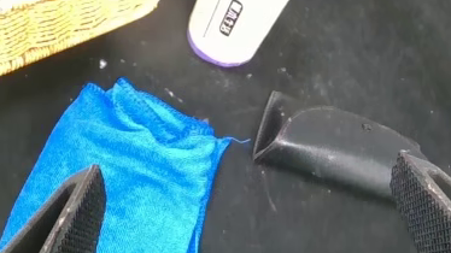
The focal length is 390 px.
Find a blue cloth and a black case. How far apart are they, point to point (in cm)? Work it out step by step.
Blue cloth: pixel (128, 235), depth ≈ 24.2 cm
Black case: pixel (345, 157), depth ≈ 30.9 cm
Difference across the image ≈ 16.6 cm
Depth difference = 30.9 - 24.2 = 6.7 cm
Distance = √(difference across the image² + depth difference²) = √(16.6² + 6.7²) = 17.9 cm
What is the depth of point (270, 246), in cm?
30.1
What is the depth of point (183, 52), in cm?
32.8
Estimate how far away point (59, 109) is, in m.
0.280
